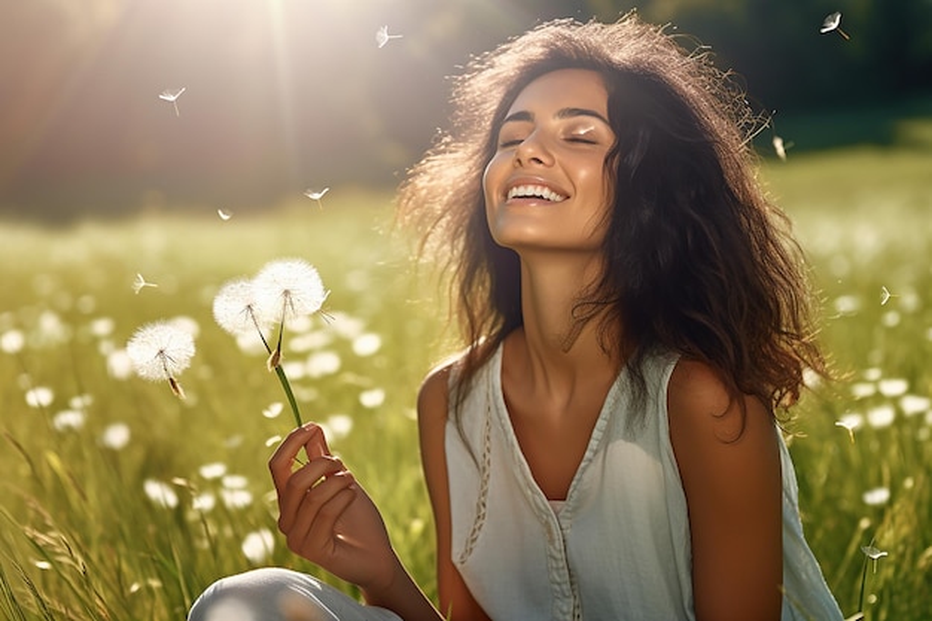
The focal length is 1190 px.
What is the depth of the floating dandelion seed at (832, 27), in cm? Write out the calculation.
Opposite edges: (819, 33), (847, 33)
Physical size ≈ 4.1 cm
Size in pixels = 847 − 819 = 28 px
Distance from the camera = focal length × physical size ÷ size in pixels = 1190 × 4.1 ÷ 28 = 174.2 cm
